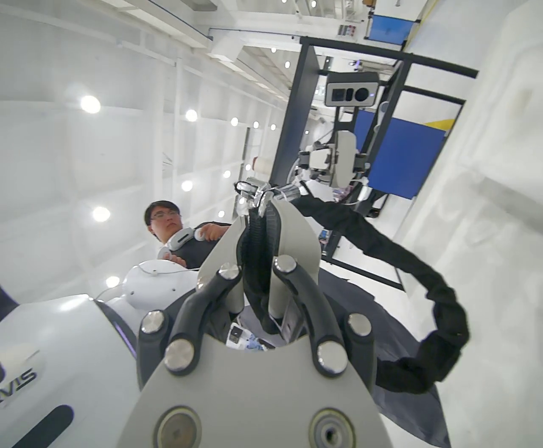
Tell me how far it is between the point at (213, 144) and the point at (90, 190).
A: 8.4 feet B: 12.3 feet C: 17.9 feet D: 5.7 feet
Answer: A
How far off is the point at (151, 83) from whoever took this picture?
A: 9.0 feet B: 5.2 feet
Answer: A
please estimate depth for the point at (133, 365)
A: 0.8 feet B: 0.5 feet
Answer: A
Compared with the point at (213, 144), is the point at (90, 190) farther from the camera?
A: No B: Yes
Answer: A
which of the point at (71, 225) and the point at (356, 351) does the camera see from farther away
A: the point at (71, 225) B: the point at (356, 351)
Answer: A
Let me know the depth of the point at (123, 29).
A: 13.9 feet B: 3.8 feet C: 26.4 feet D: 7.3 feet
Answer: D
